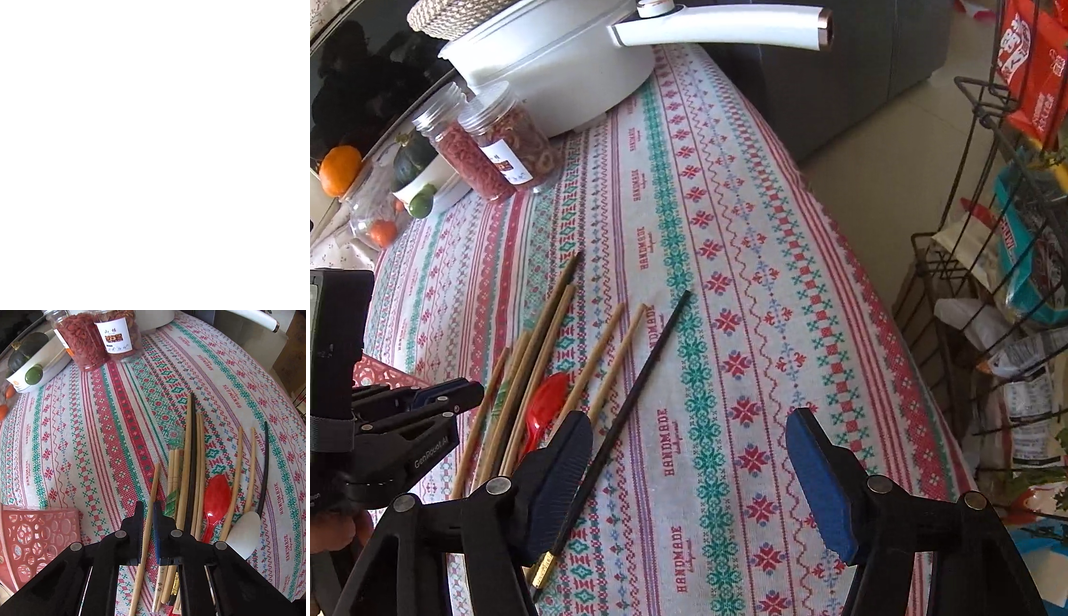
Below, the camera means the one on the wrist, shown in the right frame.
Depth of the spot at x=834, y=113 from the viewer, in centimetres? It's 55.1 cm away.
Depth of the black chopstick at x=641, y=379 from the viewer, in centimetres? It's 21.4 cm away.
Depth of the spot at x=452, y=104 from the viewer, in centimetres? It's 22.3 cm away.
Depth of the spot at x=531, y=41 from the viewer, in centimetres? It's 22.5 cm away.
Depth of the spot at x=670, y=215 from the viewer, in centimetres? It's 26.7 cm away.
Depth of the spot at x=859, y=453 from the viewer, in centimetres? It's 16.2 cm away.
